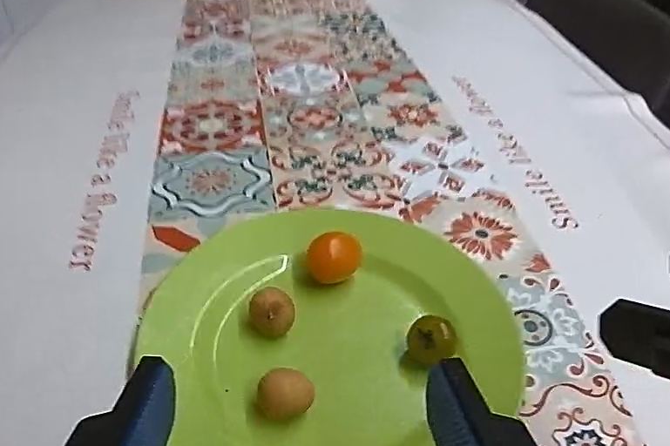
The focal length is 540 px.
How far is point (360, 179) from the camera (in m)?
0.436
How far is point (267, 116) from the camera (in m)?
0.516
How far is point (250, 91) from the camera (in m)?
0.559
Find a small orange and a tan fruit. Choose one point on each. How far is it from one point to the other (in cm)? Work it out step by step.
Small orange: pixel (335, 256), depth ≈ 32.8 cm
Tan fruit: pixel (285, 393), depth ≈ 25.6 cm
Difference in the image plane ≈ 7.0 cm
Depth difference = 32.8 - 25.6 = 7.2 cm
Straight-line distance = √(difference in the image plane² + depth difference²) = √(7.0² + 7.2²) = 10.0 cm
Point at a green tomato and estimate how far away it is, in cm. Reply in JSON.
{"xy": [431, 339], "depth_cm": 28.0}
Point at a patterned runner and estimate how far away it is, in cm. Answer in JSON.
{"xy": [238, 180], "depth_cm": 43.6}
